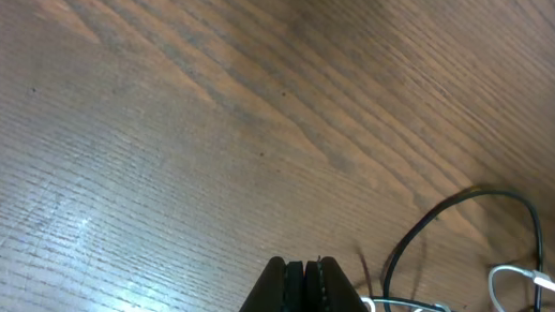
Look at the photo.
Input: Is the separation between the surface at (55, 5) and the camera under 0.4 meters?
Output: yes
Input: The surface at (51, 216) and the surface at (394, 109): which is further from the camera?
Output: the surface at (394, 109)
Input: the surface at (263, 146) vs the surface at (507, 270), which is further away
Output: the surface at (507, 270)
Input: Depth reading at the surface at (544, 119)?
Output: 0.294 meters
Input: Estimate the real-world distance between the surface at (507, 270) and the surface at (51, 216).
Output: 0.362 meters
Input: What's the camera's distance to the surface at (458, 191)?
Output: 0.280 meters
